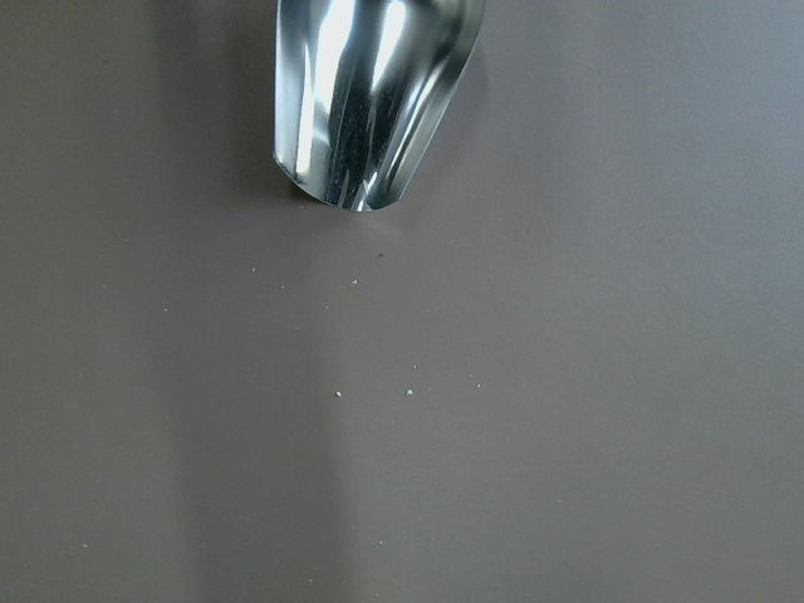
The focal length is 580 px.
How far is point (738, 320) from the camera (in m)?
0.320
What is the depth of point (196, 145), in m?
0.319
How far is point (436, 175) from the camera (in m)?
0.318
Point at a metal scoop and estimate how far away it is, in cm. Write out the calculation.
Pixel: (369, 69)
Endpoints: (275, 105), (446, 105)
Apparent span = 446 - 275 = 171 px
Real span: about 8.5 cm
Distance = focal length * real span / apparent span = 580 * 8.5 / 171 = 28.8 cm
